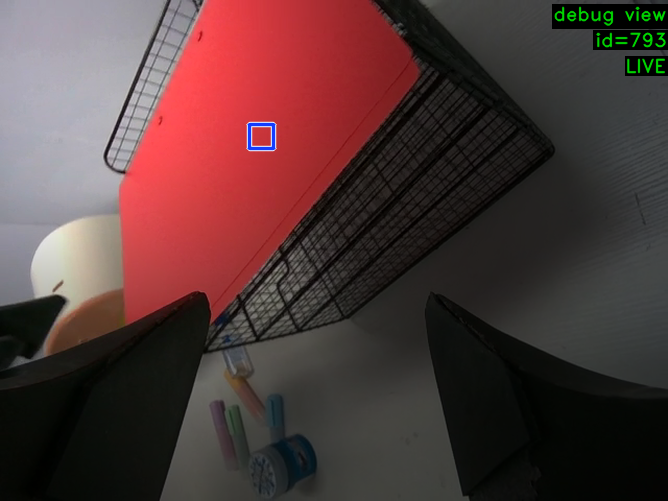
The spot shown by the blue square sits 124 millimeters from the gripper's fingertips.
